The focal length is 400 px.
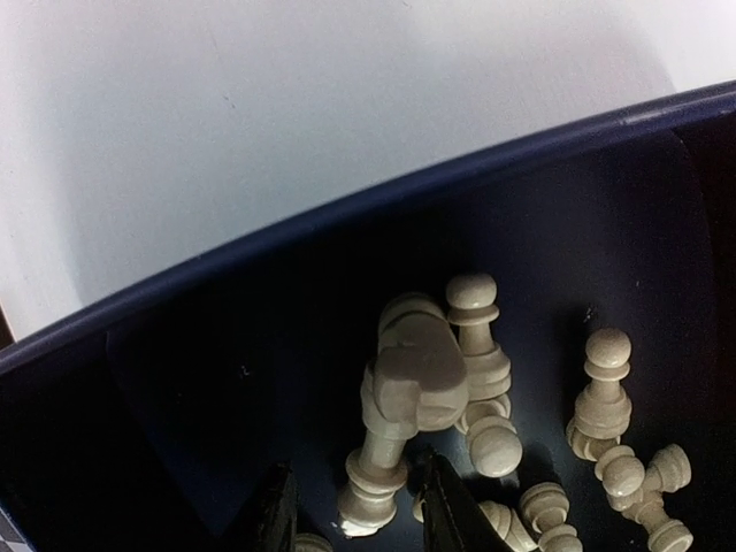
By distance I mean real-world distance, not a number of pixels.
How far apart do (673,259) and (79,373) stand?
0.168 meters

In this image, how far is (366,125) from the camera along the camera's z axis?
0.288 feet

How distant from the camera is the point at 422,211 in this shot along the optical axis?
0.089 meters

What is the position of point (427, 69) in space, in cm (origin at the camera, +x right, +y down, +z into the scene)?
(1.6, -4.9, 8.4)

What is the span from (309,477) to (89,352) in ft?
0.256

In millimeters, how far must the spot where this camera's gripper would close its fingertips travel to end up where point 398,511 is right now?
28

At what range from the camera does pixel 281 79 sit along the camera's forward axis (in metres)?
0.087

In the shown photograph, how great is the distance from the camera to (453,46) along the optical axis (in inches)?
3.24

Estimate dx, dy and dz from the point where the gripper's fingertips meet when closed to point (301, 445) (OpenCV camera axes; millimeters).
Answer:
(-16, -4, 11)

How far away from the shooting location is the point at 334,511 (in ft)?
0.357

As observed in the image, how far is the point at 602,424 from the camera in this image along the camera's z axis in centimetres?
8.2

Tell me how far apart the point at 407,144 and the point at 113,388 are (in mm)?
110

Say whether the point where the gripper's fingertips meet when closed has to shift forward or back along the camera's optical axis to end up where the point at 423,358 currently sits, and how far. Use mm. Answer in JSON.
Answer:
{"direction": "back", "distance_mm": 29}

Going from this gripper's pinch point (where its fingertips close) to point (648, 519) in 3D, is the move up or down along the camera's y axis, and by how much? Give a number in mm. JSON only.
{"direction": "down", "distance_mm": 25}

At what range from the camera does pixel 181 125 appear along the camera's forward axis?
9.1 centimetres

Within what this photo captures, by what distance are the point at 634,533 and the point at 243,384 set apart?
0.153 meters

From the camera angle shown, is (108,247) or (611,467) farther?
(108,247)

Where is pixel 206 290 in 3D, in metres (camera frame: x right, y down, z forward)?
(-0.040, 0.004, 0.097)

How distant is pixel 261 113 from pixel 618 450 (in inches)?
4.80

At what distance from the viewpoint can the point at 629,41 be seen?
3.03 inches

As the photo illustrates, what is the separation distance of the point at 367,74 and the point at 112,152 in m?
0.073

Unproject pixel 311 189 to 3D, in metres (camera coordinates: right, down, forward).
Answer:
(-0.011, -0.021, 0.092)

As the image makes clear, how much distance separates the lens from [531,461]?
0.328 feet
